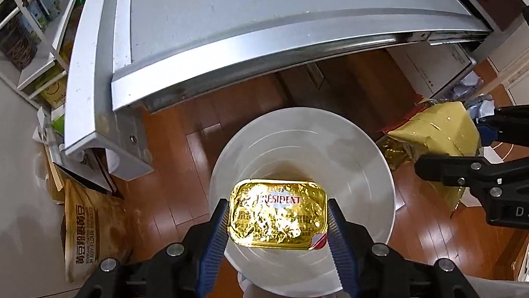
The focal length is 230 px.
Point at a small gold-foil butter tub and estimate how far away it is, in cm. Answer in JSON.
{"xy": [271, 213], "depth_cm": 11.0}
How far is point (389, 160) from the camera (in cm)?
78.9
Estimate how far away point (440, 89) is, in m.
0.272
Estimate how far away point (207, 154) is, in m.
0.824
